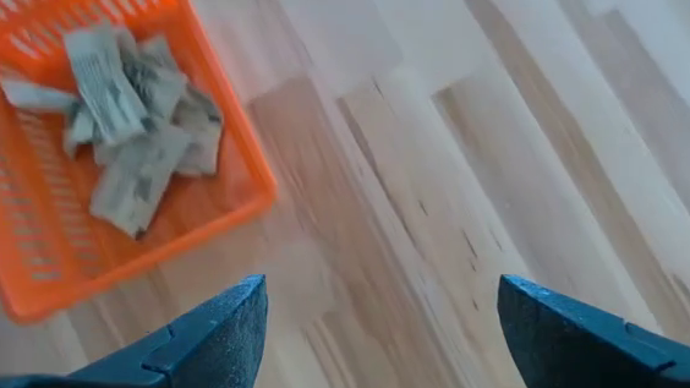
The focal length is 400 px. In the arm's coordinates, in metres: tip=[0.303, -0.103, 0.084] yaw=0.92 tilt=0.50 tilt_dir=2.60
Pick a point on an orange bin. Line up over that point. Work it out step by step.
Orange bin: pixel (58, 255)
Spot straight below the gripper: (383, 283)
Offset right in the picture ≈ -0.147 m
Offset up in the picture ≈ 0.013 m
Picture right, in the arm's axes = (cos(yaw), sin(yaw)) = (cos(0.92), sin(0.92)) = (0.606, 0.796)
Picture up, in the arm's axes = (-sin(yaw), cos(yaw)) = (-0.796, 0.606)
Move = offset right · picture right + offset up · picture up = -0.147 · (0.606, 0.796) + 0.013 · (-0.796, 0.606) = (-0.099, -0.109) m
Goal = tip + move = (0.303, -0.103) + (-0.099, -0.109) = (0.204, -0.212) m
Length of the move = √((-0.099)² + (-0.109)²) = 0.147 m
Already lined up (within 0.02 m)? 0.147 ≥ 0.02, so no
